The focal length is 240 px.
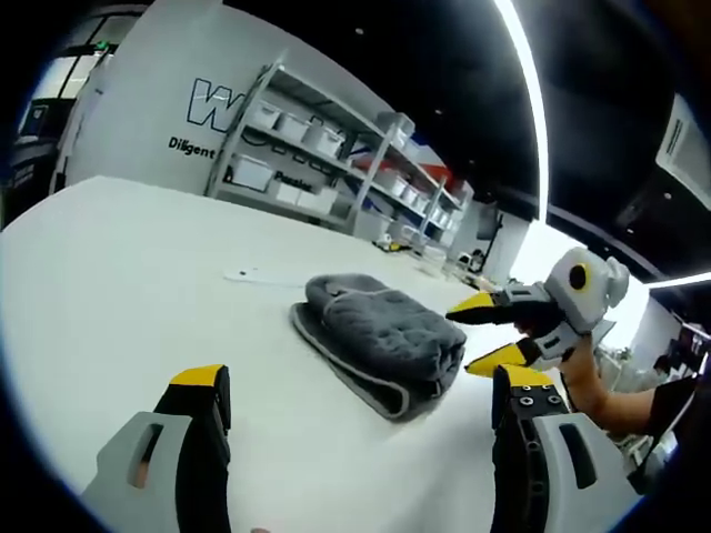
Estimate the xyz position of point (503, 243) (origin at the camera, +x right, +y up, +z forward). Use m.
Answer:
(3.894, 0.604, 5.529)

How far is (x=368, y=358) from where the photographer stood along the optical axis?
212 mm

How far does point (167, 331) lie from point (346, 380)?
0.564 ft

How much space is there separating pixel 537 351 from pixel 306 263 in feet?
1.482

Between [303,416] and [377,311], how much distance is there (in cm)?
15.0

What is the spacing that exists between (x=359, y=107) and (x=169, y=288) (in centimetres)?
333.2

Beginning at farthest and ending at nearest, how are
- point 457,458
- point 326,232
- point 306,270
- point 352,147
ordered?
1. point 352,147
2. point 326,232
3. point 306,270
4. point 457,458

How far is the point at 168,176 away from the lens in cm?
160.0

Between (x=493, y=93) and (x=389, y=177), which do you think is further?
(x=389, y=177)

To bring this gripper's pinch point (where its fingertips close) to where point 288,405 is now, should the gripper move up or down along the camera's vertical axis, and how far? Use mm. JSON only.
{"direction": "down", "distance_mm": 57}

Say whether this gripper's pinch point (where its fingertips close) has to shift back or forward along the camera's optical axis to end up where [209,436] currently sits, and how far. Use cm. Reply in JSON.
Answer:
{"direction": "back", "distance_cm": 6.7}

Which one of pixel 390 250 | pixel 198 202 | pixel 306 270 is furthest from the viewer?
pixel 390 250

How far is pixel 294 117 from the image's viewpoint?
1806mm

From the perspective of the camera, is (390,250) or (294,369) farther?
(390,250)

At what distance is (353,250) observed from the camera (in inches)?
35.53

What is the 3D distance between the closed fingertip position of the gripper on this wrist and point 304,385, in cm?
9.0

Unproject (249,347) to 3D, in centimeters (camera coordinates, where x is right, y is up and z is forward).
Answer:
(-10.3, -7.6, 19.4)

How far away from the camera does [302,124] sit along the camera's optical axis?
1.891 m

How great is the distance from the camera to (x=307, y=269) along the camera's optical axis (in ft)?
1.543

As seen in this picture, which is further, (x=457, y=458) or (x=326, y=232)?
(x=326, y=232)

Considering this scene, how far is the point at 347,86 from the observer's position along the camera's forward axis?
2417mm

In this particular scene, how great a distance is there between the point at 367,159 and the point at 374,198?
698 millimetres

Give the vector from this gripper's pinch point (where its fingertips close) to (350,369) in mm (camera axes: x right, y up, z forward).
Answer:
(-7, -48, 85)

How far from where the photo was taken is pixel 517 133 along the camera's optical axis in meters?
2.443

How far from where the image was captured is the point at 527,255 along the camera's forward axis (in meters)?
5.093

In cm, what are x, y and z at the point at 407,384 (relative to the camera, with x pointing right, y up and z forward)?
(4.3, -11.0, 19.6)

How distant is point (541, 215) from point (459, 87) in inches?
143.96
